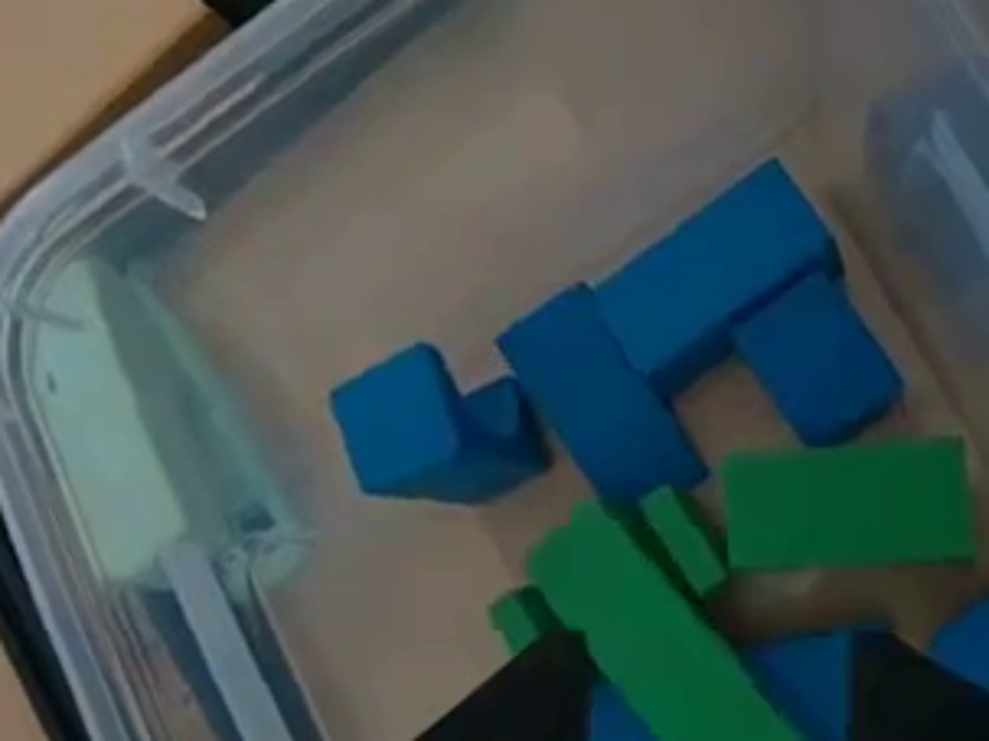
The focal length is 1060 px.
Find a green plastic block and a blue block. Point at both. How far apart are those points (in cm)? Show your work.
Green plastic block: at (677, 520), depth ≈ 27.6 cm
Blue block: at (807, 344), depth ≈ 26.8 cm
Difference across the image ≈ 5.5 cm
Depth difference = 27.6 - 26.8 = 0.8 cm
Straight-line distance = √(difference across the image² + depth difference²) = √(5.5² + 0.8²) = 5.6 cm
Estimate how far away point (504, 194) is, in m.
0.330
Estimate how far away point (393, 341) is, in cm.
33.8
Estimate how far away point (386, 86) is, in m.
0.344
